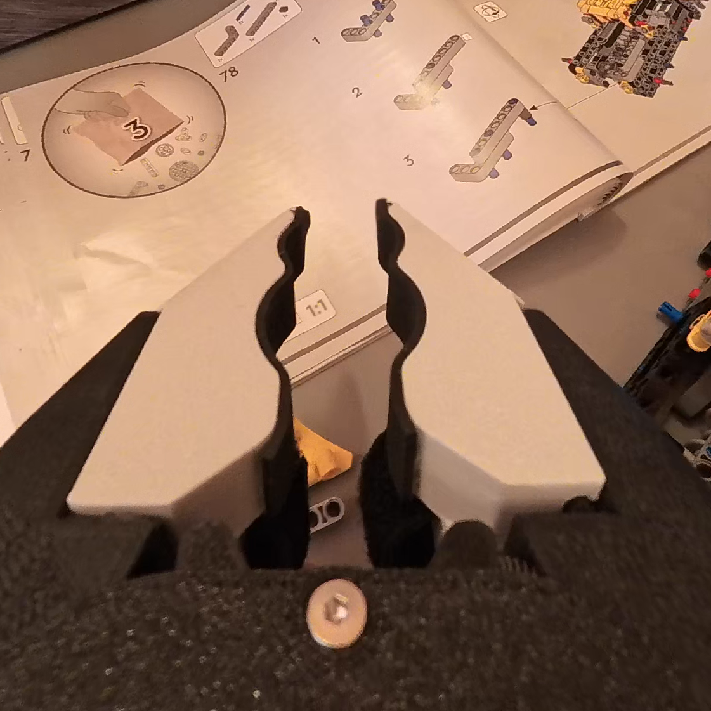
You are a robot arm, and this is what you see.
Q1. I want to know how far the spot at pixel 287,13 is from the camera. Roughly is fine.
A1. About 23 cm

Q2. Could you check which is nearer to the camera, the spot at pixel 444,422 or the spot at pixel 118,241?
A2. The spot at pixel 444,422

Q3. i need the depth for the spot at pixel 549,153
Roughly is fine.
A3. About 20 cm

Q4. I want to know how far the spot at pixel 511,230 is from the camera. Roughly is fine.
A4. About 20 cm

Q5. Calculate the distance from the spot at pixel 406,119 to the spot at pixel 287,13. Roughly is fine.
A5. About 9 cm

